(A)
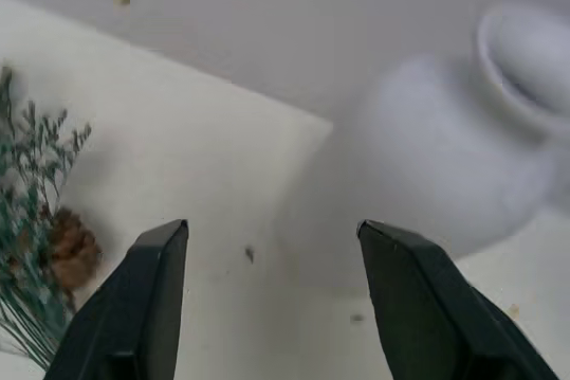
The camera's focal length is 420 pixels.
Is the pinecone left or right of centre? Left
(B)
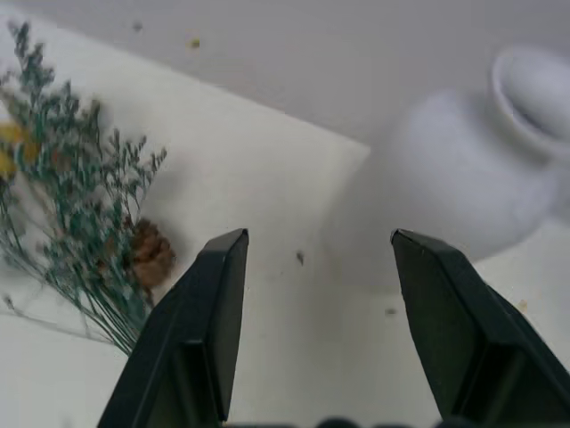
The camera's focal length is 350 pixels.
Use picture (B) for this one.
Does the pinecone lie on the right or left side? Left
